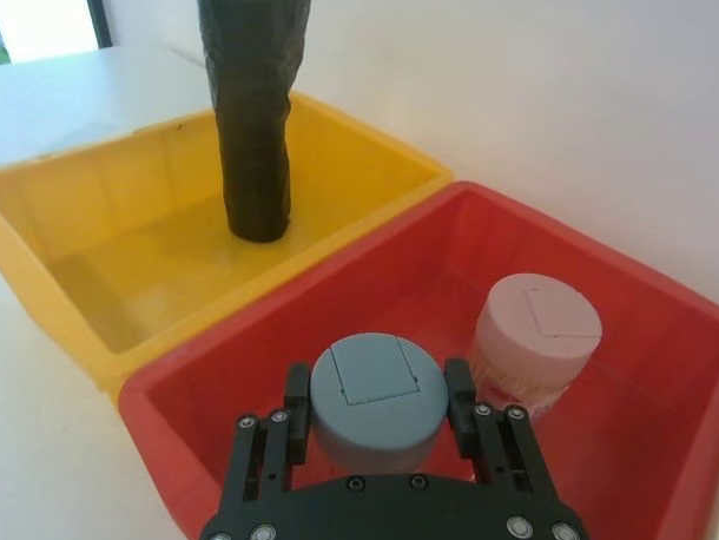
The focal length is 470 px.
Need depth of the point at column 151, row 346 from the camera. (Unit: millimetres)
186 millimeters
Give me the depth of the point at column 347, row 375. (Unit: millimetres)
160 millimeters
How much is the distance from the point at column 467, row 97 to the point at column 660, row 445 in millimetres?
265 millimeters
